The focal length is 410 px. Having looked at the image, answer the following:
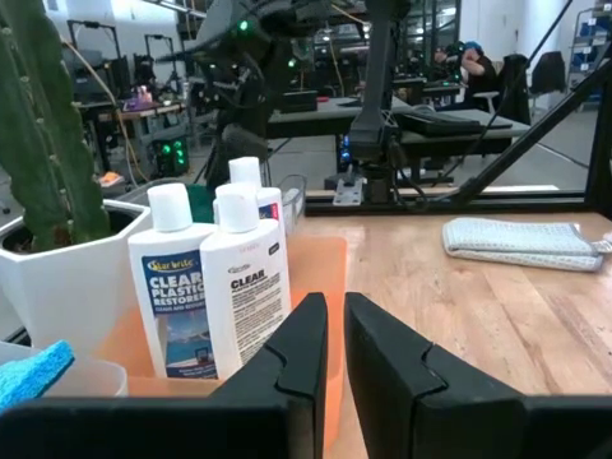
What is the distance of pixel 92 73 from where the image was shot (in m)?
3.883

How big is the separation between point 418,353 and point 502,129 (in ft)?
3.841

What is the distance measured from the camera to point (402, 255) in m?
0.576

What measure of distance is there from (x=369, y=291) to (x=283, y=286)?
0.209 meters

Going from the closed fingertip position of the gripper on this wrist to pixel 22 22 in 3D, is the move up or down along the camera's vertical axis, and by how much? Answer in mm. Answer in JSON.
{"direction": "up", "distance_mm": 168}

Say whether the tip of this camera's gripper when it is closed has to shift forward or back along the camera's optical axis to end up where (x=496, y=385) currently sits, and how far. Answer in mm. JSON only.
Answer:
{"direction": "back", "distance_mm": 49}

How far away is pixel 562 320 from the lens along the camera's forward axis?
0.413m

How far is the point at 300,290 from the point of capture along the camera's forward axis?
0.496 metres

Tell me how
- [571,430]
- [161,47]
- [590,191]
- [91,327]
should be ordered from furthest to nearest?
[161,47] > [590,191] > [91,327] > [571,430]

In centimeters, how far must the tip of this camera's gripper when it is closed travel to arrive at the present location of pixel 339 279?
37.6

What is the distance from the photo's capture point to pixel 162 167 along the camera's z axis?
4.497m

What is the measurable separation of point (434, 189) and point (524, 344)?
1.488 feet

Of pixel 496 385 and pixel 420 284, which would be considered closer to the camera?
pixel 496 385

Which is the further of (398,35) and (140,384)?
(398,35)

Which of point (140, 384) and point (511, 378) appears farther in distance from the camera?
point (511, 378)

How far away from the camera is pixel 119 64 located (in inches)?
166.16

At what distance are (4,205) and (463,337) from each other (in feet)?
15.833

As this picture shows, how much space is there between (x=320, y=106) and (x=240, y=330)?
107.6 centimetres

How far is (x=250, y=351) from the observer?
288mm

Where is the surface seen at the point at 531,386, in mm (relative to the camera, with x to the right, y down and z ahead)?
(180, 126, 333)

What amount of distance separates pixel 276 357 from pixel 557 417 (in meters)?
0.044

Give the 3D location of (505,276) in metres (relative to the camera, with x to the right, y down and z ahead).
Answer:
(0.241, 0.057, 0.506)

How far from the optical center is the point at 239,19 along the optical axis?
438 millimetres

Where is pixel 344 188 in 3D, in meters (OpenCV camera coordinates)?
(0.078, -0.083, 0.839)

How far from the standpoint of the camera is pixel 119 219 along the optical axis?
1.305ft

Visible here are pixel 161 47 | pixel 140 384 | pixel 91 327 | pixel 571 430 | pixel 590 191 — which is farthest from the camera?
pixel 161 47

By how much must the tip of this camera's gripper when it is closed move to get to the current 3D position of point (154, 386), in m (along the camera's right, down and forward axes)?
(-0.113, 0.091, 0.176)
